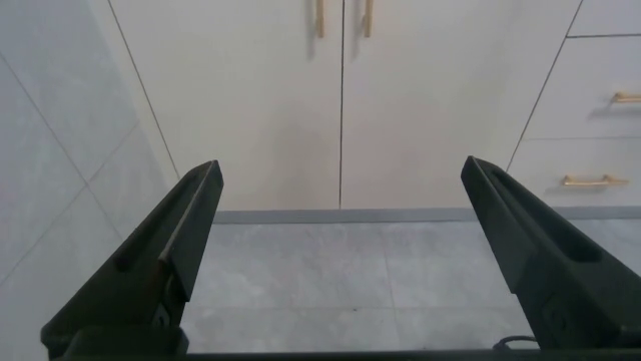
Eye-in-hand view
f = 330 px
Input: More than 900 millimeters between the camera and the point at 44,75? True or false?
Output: false
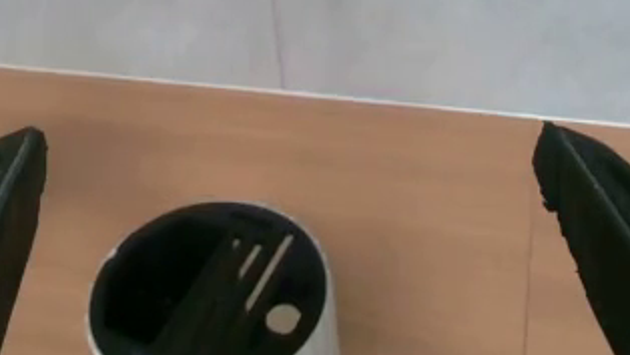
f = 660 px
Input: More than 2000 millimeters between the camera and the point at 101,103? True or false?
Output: false
